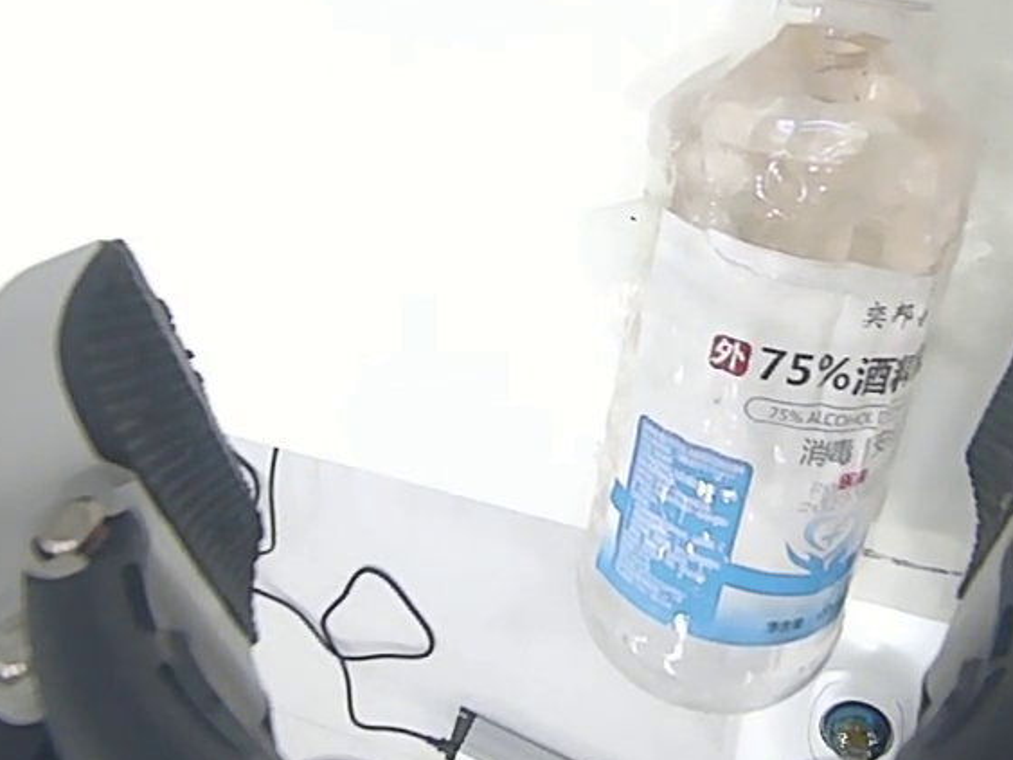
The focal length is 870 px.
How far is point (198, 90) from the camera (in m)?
0.254
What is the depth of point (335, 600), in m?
1.206
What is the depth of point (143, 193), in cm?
27.6
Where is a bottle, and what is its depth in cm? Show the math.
Position in the image: (815, 162)
Endpoints: (648, 268), (930, 316)
Size in the image = sqrt((930 - 648)^2 + (316 - 268)^2) = 286 px
Actual size ≈ 5.5 cm
Distance from the camera = focal length * actual size / size in the image = 870 * 5.5 / 286 = 16.7 cm
